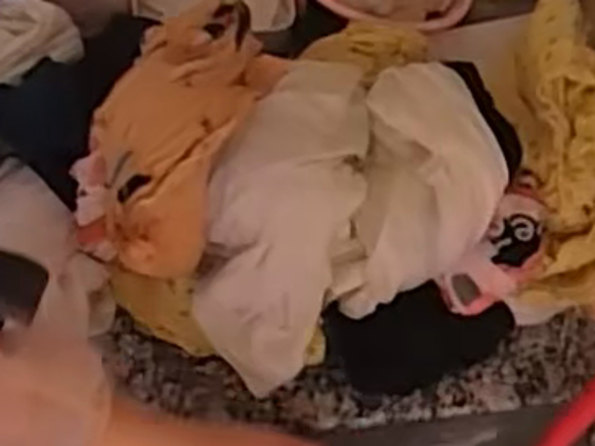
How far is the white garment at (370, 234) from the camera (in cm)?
66.9
